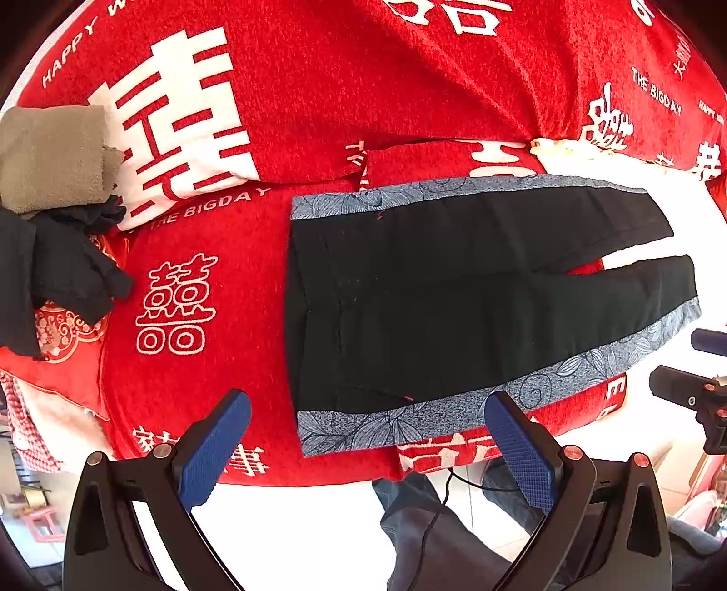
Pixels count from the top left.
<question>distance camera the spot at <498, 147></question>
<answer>I'd estimate 41.5 cm.</answer>
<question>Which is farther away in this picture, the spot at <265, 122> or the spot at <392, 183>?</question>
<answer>The spot at <392, 183> is the farther one.</answer>
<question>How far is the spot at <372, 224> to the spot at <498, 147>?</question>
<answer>About 29.9 cm.</answer>
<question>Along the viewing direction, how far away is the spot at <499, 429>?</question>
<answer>About 9.5 cm.</answer>
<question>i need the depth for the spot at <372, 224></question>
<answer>Around 38.8 cm.</answer>
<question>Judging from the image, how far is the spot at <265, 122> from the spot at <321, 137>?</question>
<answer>9.9 cm</answer>
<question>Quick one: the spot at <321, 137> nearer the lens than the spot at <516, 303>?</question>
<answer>no</answer>
